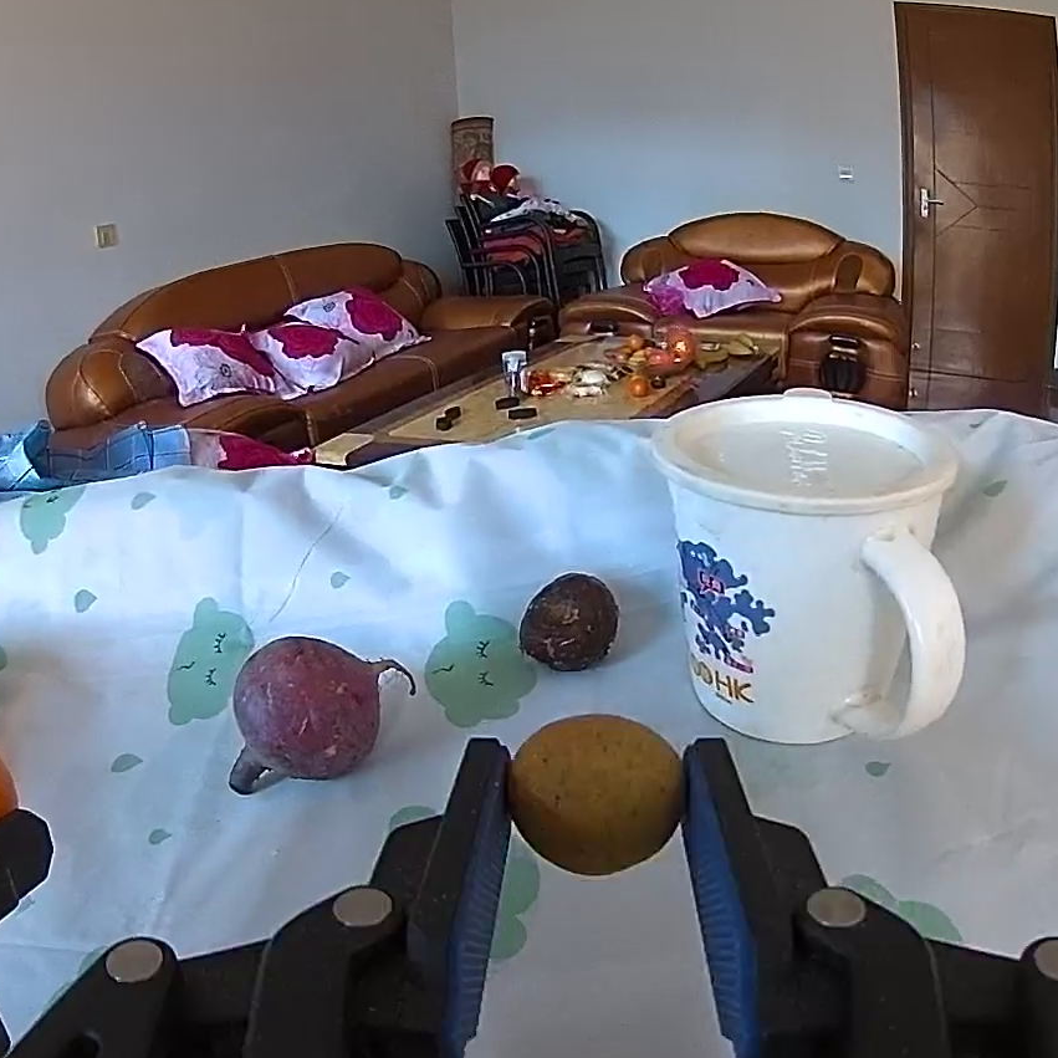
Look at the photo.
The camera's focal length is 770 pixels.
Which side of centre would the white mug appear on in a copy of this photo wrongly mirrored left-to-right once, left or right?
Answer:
Left
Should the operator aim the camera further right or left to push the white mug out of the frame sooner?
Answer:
Left
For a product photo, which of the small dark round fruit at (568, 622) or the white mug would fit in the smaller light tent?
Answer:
The small dark round fruit
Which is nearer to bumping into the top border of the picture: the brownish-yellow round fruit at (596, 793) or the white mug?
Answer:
The white mug
